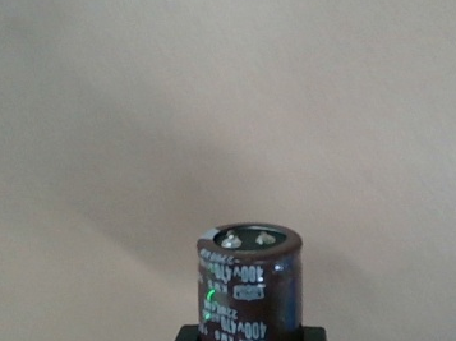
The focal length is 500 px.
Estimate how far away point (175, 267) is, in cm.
22.6
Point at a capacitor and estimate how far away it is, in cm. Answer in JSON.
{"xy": [252, 340], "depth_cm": 13.8}
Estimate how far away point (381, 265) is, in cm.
22.0
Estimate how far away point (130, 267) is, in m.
0.23
